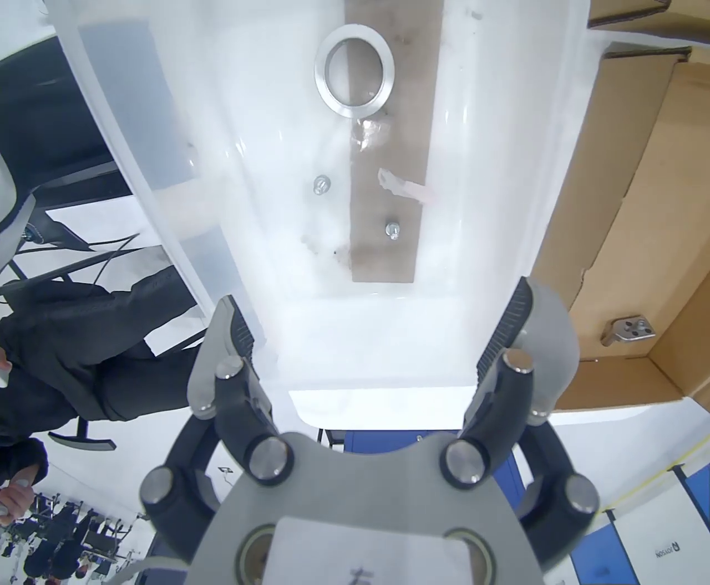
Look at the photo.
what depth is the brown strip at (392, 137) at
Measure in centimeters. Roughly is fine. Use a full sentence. From where the picture was taken, the brown strip at (392, 137) is about 19 cm away.
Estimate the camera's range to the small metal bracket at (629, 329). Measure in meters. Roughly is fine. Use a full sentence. The camera is separated from the small metal bracket at (629, 329) by 0.28 m.
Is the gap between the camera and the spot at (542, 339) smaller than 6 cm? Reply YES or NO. NO
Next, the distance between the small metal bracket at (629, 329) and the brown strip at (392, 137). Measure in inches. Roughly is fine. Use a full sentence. The vector from the small metal bracket at (629, 329) to the brown strip at (392, 137) has a length of 13 in.
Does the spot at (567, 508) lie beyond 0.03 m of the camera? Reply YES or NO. YES
